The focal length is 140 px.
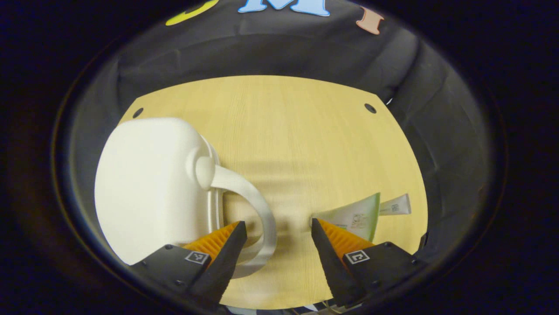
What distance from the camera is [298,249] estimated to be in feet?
0.69

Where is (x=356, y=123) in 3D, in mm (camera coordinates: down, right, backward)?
(-135, 256, -395)

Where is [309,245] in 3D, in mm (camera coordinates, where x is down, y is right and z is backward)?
(189, 58, -215)

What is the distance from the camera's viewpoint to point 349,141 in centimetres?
35.2

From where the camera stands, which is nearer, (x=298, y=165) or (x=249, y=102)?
(x=298, y=165)

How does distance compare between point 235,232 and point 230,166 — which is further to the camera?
point 230,166

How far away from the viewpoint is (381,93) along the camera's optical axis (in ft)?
1.94

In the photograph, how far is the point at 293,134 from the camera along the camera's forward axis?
0.34 m

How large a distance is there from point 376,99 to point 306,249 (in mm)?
755

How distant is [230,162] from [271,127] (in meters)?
0.14

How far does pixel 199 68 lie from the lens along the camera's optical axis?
18.84 inches

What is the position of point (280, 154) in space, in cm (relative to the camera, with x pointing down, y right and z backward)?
(-1.2, 0.2, -31.0)

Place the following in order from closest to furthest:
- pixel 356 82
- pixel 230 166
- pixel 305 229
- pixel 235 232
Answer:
pixel 235 232
pixel 305 229
pixel 230 166
pixel 356 82

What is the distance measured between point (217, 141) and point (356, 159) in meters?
0.36

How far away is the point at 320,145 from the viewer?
13.14 inches

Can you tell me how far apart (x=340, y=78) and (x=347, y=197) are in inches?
27.29

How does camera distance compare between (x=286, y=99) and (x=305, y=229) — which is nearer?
(x=305, y=229)

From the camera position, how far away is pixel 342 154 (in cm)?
32.8

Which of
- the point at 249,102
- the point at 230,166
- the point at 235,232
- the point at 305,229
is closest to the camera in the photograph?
the point at 235,232

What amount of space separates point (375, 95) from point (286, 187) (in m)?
0.72

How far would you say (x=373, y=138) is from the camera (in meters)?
0.37

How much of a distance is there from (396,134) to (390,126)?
0.05m

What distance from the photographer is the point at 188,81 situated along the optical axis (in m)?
0.53
